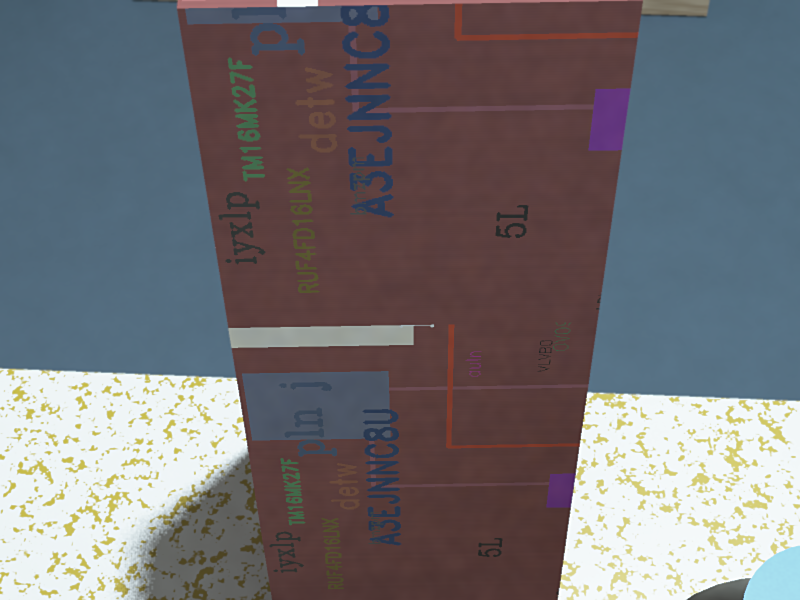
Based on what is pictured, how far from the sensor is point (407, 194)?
25.0 centimetres

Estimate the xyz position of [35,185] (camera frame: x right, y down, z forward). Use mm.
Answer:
(-447, -141, 1812)

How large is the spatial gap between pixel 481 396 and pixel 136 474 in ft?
0.488

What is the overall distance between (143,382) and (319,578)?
4.22 inches

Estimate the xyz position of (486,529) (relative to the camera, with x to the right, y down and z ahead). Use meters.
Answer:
(0.019, 0.052, 0.332)

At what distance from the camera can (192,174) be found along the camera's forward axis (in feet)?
5.974

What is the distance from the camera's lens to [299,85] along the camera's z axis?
0.757 ft

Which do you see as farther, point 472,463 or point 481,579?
point 481,579

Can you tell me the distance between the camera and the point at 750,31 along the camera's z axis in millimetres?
1983

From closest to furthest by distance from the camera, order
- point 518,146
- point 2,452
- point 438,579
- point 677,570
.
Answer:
point 518,146, point 438,579, point 677,570, point 2,452

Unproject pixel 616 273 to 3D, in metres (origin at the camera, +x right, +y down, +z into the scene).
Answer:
(0.251, -0.031, 1.708)

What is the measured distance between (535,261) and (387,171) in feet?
0.114

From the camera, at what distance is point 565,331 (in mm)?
278

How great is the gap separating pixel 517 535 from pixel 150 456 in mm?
125

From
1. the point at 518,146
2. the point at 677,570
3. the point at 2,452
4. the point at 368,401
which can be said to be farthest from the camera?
the point at 2,452

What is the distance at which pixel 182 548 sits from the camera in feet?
1.292

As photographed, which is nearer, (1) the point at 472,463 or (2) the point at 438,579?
(1) the point at 472,463

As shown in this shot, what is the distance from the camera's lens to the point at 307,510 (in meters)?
0.325

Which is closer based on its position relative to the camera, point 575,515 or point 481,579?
point 481,579

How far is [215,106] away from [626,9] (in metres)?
0.066

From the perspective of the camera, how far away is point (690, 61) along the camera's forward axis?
1945 mm

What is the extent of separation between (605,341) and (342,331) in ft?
4.552

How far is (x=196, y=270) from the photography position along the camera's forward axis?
1719 millimetres
